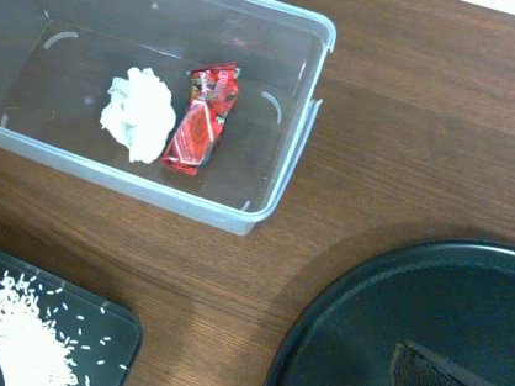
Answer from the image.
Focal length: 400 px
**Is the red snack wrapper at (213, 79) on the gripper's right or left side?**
Right, I think.

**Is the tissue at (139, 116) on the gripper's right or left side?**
Left, I think.

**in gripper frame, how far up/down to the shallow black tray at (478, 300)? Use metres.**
Move 0.144 metres down.

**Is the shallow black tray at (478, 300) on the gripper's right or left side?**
Right, I think.

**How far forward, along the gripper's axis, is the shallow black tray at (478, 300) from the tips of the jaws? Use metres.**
The shallow black tray at (478, 300): 0.215 metres.

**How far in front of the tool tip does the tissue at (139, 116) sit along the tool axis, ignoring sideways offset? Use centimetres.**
About 30.7 centimetres, forward only.

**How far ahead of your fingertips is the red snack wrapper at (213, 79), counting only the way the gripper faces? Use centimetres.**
Approximately 34.5 centimetres.

